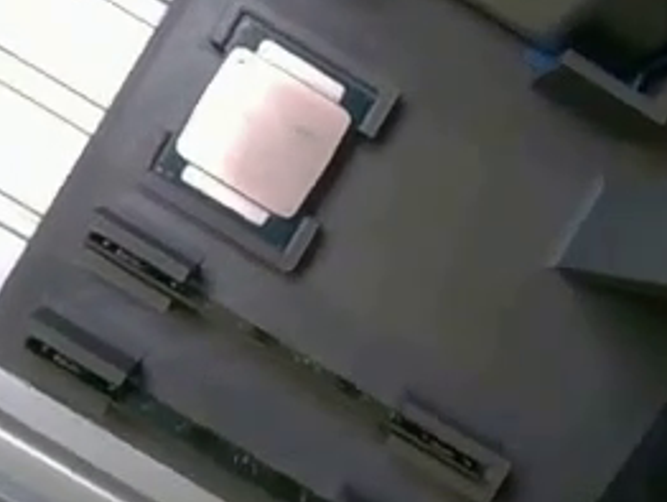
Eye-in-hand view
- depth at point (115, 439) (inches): 12.5
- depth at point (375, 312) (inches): 12.4
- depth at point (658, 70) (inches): 11.2
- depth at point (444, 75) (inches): 12.4
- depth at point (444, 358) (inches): 12.4
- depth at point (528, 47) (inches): 12.4
